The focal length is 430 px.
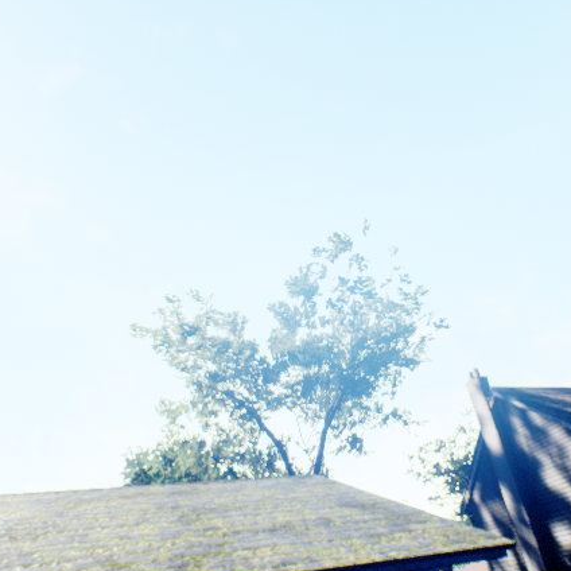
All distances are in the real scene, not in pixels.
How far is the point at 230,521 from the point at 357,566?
2.49m

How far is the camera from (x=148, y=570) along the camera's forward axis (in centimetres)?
424

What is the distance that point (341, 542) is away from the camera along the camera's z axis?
4.87 metres

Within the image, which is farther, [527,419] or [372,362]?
[372,362]

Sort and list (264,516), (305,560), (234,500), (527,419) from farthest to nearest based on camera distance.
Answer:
(527,419) > (234,500) > (264,516) > (305,560)

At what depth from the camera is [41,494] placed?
9210mm

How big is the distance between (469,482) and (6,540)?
828 inches

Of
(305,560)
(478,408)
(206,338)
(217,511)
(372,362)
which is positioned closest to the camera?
(305,560)

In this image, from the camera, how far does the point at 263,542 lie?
5025 mm

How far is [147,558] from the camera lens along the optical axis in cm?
463

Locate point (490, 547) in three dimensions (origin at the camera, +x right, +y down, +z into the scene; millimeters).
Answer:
(2260, 2847, 4516)

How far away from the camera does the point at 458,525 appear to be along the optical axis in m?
5.34

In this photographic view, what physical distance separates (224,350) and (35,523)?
19724mm

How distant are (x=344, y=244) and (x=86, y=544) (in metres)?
18.3

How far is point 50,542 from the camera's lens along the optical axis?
17.9 feet

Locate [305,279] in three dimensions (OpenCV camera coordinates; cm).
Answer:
(141, -42, 2724)

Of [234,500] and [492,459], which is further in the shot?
[492,459]

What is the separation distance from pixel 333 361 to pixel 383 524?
19142 millimetres

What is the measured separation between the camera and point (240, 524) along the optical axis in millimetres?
5930

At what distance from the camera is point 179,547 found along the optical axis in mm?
4967

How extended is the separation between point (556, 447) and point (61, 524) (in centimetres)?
1770

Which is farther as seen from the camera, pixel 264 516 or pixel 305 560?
pixel 264 516

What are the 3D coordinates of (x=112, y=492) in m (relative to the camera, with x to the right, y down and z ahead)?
(-3.48, 4.23, 9.23)
